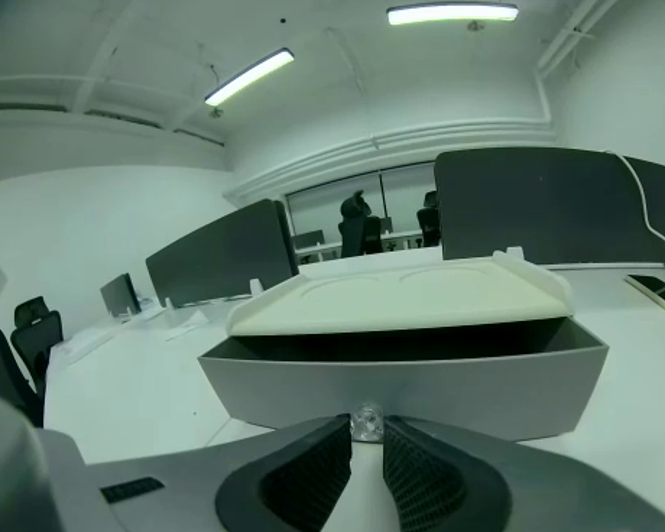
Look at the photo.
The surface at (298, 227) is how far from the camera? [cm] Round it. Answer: 414 centimeters
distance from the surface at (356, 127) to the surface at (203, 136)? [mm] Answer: 2596 millimeters
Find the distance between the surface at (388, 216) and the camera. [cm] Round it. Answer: 349 centimeters
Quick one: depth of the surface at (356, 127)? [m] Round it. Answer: 3.09 meters
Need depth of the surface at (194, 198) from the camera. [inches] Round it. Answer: 126 inches
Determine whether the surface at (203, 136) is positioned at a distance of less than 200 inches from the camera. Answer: Yes
